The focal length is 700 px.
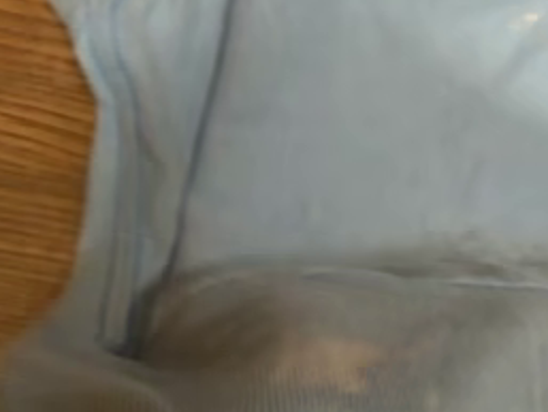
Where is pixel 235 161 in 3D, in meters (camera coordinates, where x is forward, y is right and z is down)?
(0.240, -0.013, -0.015)

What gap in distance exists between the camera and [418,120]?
0.25m

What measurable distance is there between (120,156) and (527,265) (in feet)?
0.50

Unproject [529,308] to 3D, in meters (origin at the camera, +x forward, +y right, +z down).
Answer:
(0.248, 0.094, 0.038)

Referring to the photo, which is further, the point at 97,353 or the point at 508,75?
the point at 508,75

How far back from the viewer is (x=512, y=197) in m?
0.25

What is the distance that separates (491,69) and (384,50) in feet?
0.13

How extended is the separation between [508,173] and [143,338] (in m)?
0.14

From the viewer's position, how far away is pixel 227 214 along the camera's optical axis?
240 mm

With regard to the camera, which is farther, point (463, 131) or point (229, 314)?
point (463, 131)

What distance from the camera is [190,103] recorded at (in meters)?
0.24

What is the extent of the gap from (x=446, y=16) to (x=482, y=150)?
0.160ft

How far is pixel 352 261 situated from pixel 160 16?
0.11 metres

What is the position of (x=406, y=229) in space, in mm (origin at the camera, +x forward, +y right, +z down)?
(249, 48, 9)

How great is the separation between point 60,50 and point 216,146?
6.0cm

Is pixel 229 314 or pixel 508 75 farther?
pixel 508 75

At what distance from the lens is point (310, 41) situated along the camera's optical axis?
0.24 m

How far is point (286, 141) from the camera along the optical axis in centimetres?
24.2

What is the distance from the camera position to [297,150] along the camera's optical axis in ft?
0.80

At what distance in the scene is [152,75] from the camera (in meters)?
0.24

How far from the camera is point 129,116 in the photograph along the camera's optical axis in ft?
0.78
